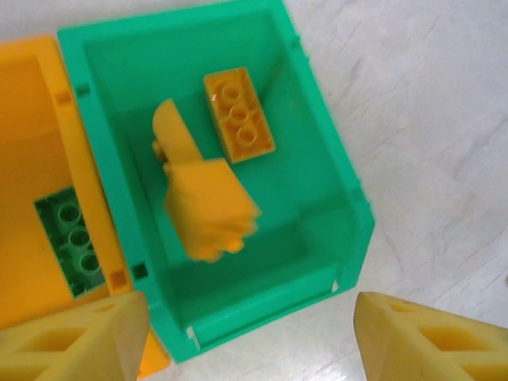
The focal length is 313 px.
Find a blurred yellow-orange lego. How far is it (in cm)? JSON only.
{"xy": [208, 207], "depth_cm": 15.3}
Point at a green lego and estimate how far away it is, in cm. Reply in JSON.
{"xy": [70, 245], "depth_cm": 18.4}
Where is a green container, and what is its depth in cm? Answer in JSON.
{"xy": [337, 151], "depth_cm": 16.3}
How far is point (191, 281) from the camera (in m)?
0.211
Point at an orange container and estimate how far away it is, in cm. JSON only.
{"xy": [32, 142], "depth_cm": 20.8}
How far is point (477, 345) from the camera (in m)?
0.064
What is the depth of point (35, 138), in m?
0.208
